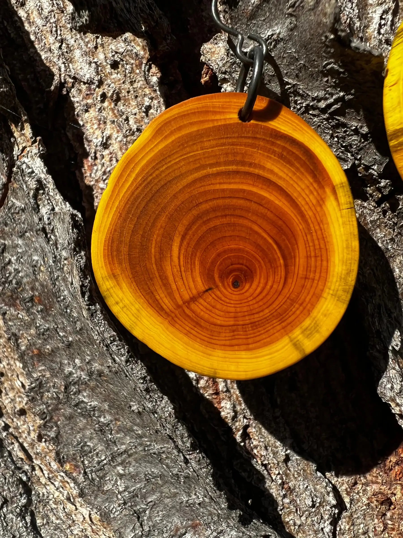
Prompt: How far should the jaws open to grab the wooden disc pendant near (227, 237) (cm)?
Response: ~3.3 cm

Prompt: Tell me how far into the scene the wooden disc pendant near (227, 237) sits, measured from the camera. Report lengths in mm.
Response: ~67 mm

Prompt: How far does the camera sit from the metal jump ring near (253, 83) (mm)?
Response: ~64 mm

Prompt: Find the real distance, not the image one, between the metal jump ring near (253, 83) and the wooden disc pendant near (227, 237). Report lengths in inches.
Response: ~0.7 in

